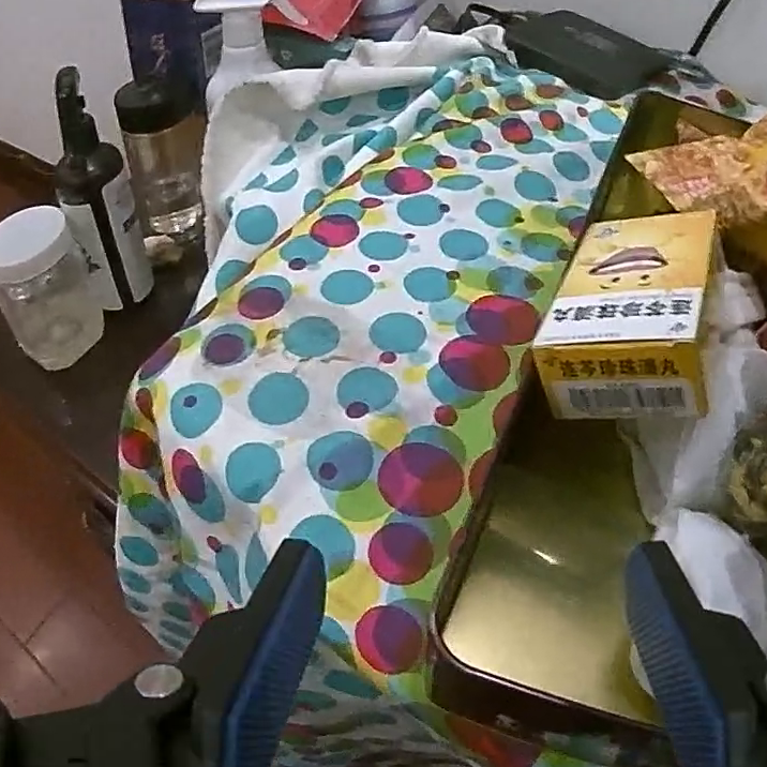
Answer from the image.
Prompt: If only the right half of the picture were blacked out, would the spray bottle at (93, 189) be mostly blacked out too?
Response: No.

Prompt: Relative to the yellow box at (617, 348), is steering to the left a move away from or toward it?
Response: Away from.

